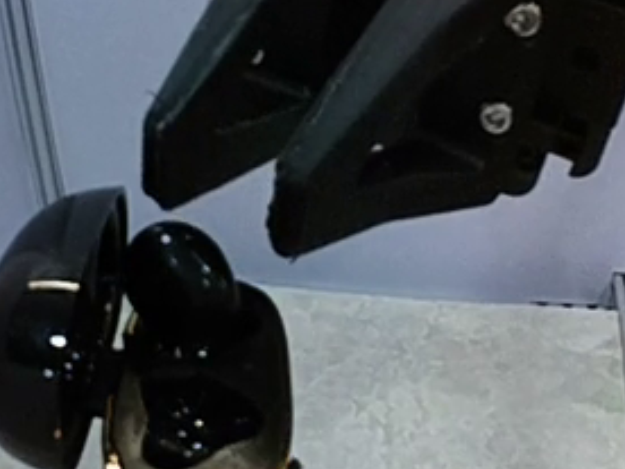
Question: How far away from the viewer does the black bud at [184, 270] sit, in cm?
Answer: 10.3 cm

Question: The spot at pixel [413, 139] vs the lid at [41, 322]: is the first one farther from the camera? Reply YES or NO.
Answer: YES

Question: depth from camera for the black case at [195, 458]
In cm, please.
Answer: 9.0 cm

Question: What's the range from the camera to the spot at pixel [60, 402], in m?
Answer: 0.084 m

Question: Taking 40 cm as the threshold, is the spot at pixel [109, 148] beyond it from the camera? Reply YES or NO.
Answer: YES

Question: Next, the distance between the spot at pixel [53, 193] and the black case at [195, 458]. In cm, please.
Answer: 99.2 cm

